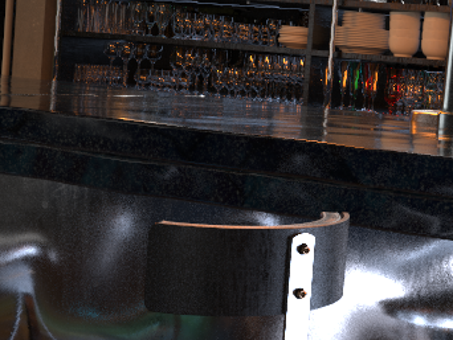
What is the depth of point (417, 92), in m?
5.592
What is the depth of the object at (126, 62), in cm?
609.8
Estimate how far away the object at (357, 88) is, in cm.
549.5
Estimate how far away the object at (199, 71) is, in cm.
597.7
